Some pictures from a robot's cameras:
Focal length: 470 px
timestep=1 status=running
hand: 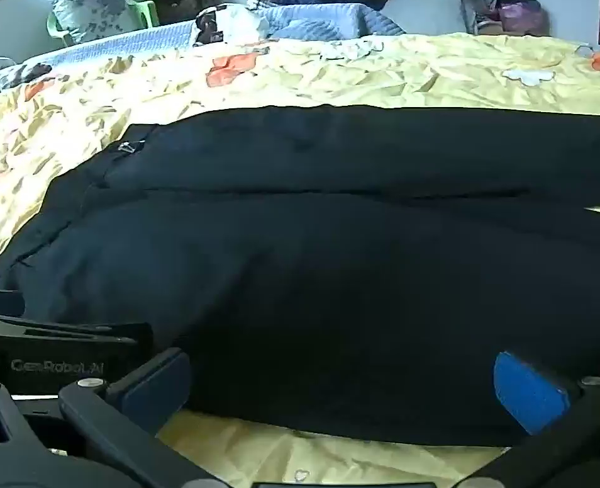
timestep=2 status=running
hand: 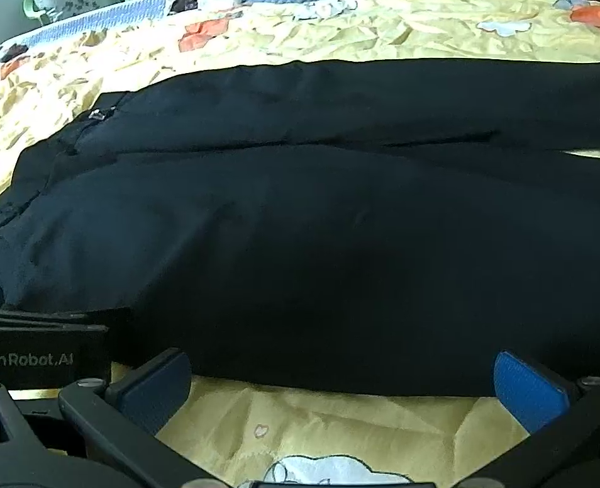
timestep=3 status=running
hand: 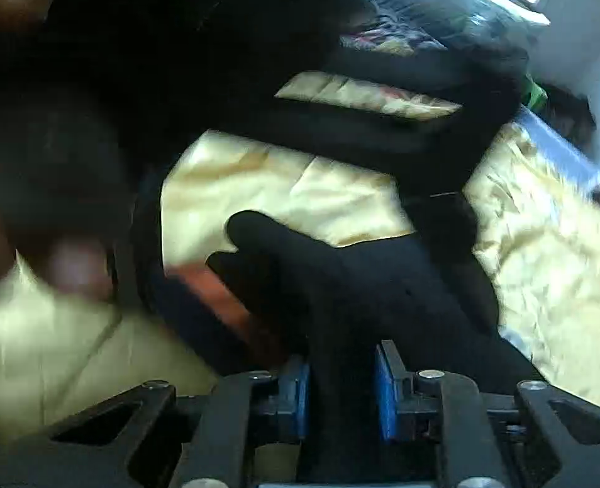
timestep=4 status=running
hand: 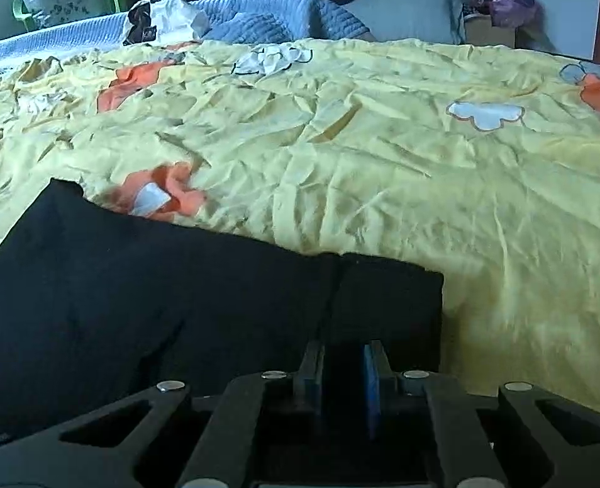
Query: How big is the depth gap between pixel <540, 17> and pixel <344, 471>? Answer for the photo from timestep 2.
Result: Approximately 326 mm.
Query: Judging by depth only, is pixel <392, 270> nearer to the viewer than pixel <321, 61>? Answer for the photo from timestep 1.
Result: Yes.
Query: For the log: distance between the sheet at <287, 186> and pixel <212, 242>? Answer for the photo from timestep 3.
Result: Approximately 86 mm.
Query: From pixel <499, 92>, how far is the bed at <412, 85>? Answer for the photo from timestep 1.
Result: Approximately 99 mm.
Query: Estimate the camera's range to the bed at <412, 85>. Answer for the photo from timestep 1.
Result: Approximately 500 mm.
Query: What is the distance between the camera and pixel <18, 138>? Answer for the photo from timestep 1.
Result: Approximately 629 mm.
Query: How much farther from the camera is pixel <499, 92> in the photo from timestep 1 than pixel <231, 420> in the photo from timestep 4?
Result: 374 mm.
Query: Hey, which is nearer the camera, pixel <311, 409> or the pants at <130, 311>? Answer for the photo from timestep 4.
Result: Pixel <311, 409>.
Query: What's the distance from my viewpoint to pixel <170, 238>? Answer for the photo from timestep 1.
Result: Approximately 312 mm.
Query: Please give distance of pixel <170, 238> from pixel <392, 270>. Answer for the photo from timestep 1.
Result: Approximately 152 mm.
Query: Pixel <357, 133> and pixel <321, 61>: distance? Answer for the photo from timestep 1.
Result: Approximately 321 mm.
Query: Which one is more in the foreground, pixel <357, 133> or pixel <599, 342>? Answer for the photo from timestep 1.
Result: Pixel <599, 342>.
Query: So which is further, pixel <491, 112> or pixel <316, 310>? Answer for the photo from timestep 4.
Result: Pixel <491, 112>.
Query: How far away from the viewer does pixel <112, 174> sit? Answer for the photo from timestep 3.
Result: Approximately 89 mm.
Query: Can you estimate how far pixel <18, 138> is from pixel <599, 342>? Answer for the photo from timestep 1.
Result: Approximately 763 mm.
